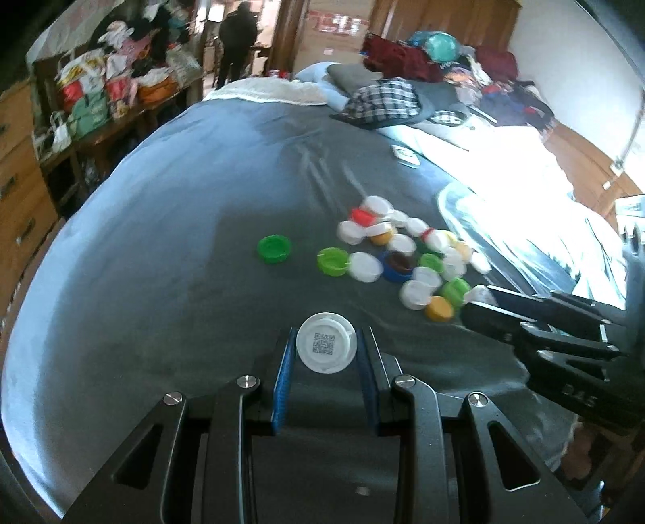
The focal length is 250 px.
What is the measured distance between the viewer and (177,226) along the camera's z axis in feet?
0.759

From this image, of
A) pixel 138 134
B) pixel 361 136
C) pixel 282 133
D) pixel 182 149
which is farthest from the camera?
pixel 138 134

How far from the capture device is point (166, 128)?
379 mm

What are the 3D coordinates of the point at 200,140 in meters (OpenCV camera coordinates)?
(-0.225, -0.243, 0.367)

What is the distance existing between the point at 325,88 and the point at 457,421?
0.990 meters

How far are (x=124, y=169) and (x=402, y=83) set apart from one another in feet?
2.530

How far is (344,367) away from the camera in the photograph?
0.347 feet

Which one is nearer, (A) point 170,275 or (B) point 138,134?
(A) point 170,275

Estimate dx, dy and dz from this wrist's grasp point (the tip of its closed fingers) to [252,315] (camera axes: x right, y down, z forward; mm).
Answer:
(-56, -1, 59)

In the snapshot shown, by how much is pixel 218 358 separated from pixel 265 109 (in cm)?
66.5

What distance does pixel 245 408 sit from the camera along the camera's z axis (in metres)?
0.068

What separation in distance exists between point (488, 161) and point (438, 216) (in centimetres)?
49.8

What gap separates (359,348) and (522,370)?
0.244 metres

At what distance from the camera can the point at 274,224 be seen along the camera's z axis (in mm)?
266

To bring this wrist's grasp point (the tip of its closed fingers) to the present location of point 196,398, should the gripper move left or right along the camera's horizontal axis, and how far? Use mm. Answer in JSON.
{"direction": "left", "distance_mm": 44}

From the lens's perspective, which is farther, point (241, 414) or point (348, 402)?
point (348, 402)

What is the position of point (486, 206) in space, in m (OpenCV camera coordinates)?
(0.411, -0.168, 0.511)

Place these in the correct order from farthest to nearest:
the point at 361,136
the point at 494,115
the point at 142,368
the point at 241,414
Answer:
the point at 494,115 → the point at 361,136 → the point at 142,368 → the point at 241,414

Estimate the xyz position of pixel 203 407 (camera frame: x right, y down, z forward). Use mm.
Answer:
(-40, 45, 67)

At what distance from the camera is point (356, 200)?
34.2 cm

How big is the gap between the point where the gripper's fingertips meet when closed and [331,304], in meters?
0.083

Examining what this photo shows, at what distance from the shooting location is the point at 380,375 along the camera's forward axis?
0.084 meters

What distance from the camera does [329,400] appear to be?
0.156m

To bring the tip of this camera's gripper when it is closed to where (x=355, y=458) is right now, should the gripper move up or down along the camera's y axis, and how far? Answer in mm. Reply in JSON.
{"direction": "down", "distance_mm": 87}

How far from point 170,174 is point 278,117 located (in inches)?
14.13

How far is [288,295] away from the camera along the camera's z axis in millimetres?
210

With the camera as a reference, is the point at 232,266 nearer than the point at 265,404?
No
